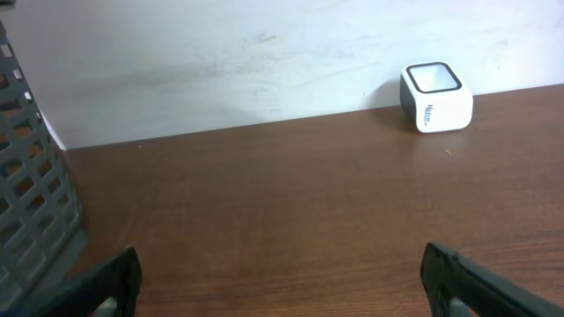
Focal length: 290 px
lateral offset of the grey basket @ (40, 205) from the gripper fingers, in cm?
Roughly 25.4 centimeters left.
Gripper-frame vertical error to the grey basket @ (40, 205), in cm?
Go 10.2 centimeters down.
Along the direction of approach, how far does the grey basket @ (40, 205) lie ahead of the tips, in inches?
6.8 inches ahead.
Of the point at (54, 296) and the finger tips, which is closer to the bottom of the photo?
The point at (54, 296) is closer to the bottom edge than the finger tips.
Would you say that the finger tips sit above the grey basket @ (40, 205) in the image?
No.
